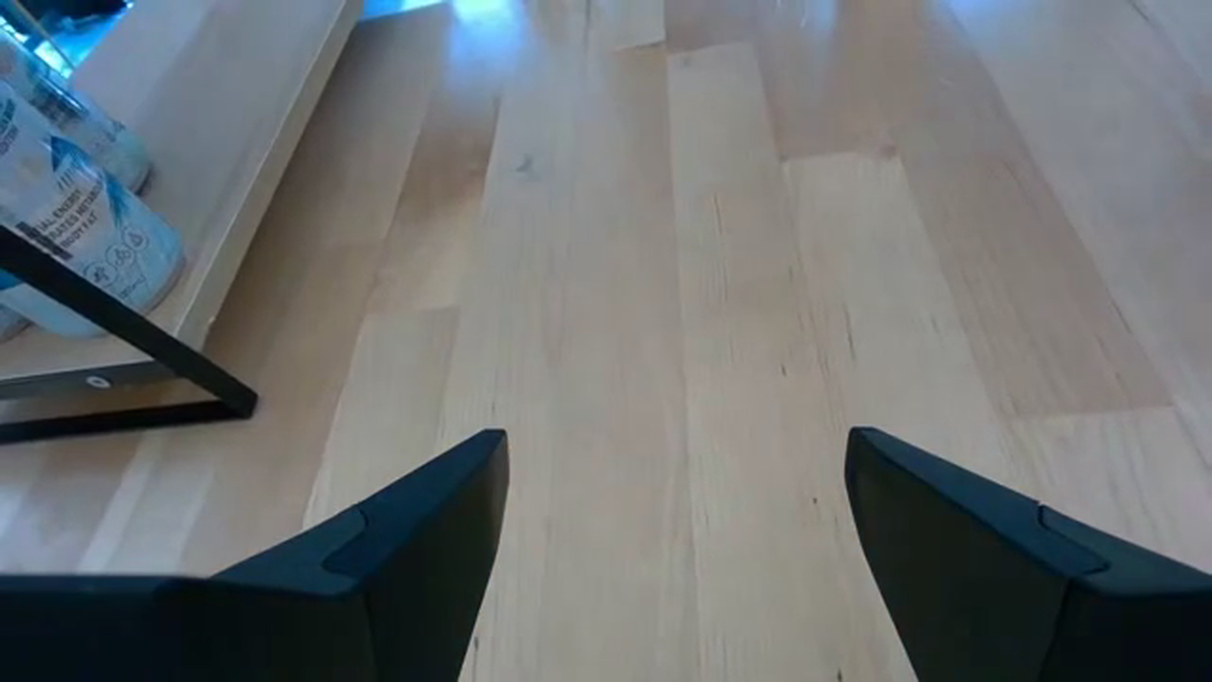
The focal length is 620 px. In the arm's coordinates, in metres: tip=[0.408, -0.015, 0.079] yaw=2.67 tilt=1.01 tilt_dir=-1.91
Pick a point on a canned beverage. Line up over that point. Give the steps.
Canned beverage: pixel (69, 207)
Where the gripper would land: (712, 586)
Error right in the picture ≈ -0.190 m
Error up in the picture ≈ 0.107 m
Picture right, in the arm's axes = (cos(yaw), sin(yaw)) = (cos(2.67), sin(2.67)) = (-0.891, 0.454)
Picture up, in the arm's axes = (-sin(yaw), cos(yaw)) = (-0.454, -0.891)
Move = error right × picture right + error up × picture up = -0.190 × (-0.891, 0.454) + 0.107 × (-0.454, -0.891) = (0.121, -0.182) m
New position = tip + move = (0.408, -0.015) + (0.121, -0.182) = (0.529, -0.197) m
Distance to move = √(0.121² + (-0.182)²) = 0.219 m
Already lined up (within 0.02 m)? 0.219 ≥ 0.02, so no
